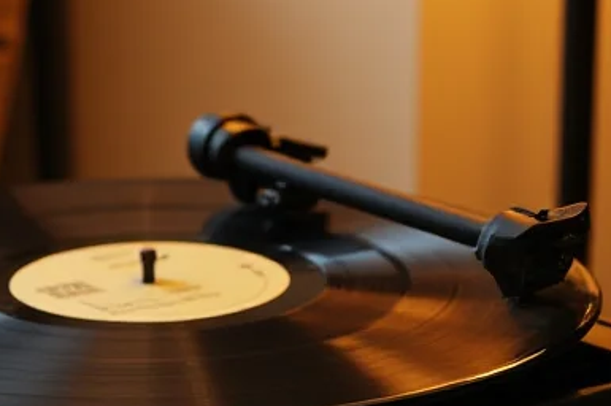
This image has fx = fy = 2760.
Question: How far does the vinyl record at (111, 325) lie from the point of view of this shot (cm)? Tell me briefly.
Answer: The vinyl record at (111, 325) lies at roughly 91.5 cm from the camera.

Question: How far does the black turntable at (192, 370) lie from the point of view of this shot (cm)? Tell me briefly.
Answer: The black turntable at (192, 370) lies at roughly 86.4 cm from the camera.

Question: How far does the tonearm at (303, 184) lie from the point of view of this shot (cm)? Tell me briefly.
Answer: The tonearm at (303, 184) lies at roughly 99.5 cm from the camera.

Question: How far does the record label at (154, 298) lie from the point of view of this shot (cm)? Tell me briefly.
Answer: The record label at (154, 298) lies at roughly 95.4 cm from the camera.

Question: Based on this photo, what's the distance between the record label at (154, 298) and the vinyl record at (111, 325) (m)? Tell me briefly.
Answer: The record label at (154, 298) and the vinyl record at (111, 325) are 0.043 m apart.

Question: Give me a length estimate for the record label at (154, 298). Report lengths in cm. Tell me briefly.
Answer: Lengthwise, the record label at (154, 298) comes in at around 9.8 cm.

